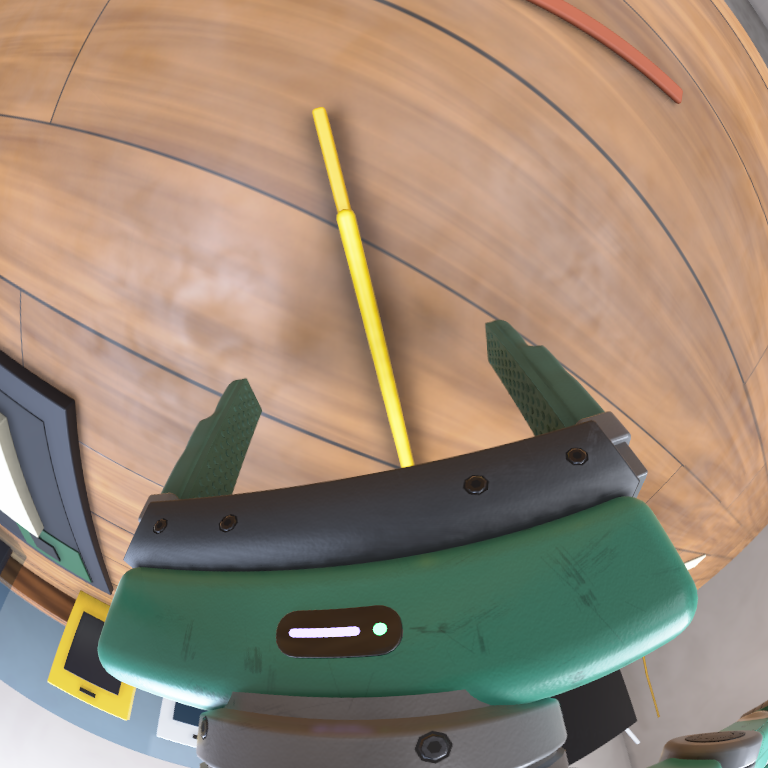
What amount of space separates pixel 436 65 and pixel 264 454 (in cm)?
25.2

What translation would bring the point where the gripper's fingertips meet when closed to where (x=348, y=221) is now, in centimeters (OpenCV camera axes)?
(-0.7, -6.3, -1.8)

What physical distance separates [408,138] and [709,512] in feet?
2.271

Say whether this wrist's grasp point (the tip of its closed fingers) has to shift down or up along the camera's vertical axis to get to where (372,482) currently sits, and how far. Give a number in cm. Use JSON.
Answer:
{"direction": "down", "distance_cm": 2.6}

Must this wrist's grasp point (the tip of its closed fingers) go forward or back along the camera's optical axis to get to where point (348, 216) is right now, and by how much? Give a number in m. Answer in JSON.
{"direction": "back", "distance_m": 0.019}

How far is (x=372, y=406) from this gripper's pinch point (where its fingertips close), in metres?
0.056

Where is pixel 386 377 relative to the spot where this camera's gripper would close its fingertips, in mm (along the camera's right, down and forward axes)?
(9, 4, 22)

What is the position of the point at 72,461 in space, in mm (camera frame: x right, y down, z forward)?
(-271, 67, 202)

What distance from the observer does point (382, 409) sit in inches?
8.12

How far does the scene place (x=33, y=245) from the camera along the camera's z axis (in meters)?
0.127

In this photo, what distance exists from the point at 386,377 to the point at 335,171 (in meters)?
0.103

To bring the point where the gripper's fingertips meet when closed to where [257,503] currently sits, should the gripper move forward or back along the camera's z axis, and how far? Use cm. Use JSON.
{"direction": "back", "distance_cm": 8.7}

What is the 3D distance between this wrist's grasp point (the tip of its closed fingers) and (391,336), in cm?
3.7

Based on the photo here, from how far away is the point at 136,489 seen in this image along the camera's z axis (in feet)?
0.782

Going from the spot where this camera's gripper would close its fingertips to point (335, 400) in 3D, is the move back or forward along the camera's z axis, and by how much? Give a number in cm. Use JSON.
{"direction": "forward", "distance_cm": 4.9}

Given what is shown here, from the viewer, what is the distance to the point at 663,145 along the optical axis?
122 millimetres

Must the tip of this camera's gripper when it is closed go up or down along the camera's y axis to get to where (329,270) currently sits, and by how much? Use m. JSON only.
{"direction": "up", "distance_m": 0.050}

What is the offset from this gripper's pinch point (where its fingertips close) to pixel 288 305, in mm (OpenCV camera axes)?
(-42, -34, 17)

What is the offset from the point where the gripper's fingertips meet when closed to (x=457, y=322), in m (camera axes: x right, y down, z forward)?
(0.048, -0.026, 0.028)

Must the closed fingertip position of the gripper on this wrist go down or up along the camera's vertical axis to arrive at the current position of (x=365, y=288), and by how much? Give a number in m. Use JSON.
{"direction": "up", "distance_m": 0.036}
